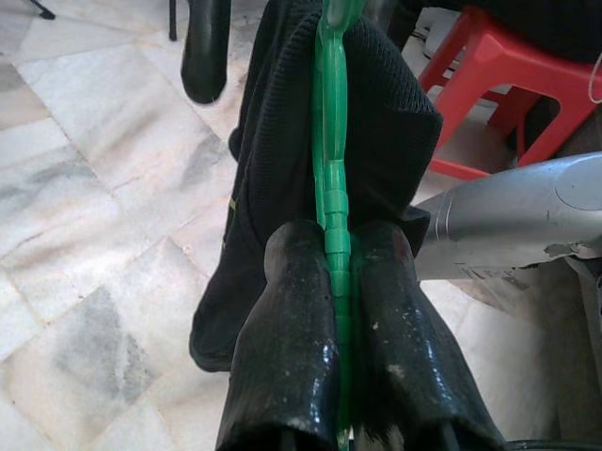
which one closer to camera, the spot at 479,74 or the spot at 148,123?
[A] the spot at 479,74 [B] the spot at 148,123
[A]
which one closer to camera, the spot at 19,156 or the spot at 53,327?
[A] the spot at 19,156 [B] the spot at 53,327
[B]
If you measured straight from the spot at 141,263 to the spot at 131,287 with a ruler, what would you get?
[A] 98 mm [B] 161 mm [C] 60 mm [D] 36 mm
[C]
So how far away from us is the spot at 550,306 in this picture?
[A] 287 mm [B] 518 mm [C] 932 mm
[C]
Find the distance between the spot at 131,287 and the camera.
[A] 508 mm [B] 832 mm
[B]
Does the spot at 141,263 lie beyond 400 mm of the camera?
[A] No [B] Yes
[B]
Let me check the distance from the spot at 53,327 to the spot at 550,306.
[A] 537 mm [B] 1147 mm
[B]
